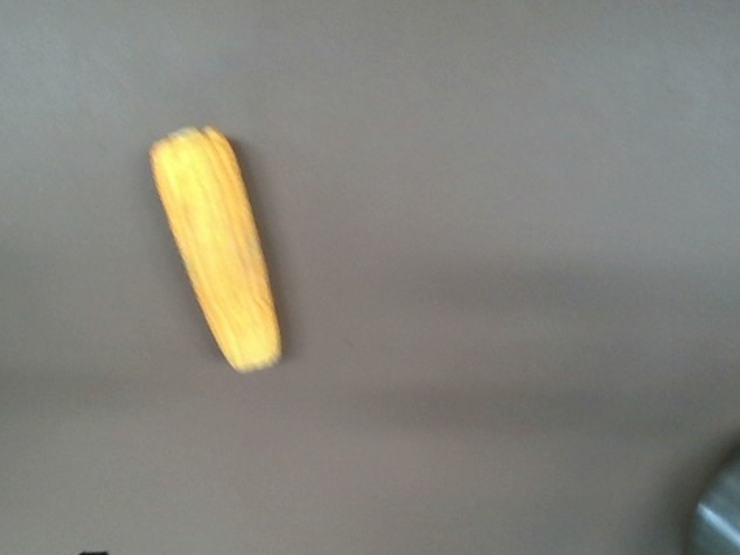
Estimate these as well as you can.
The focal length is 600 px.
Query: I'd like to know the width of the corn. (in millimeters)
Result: 48
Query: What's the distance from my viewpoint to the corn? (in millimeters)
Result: 360
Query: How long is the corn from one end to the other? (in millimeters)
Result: 157
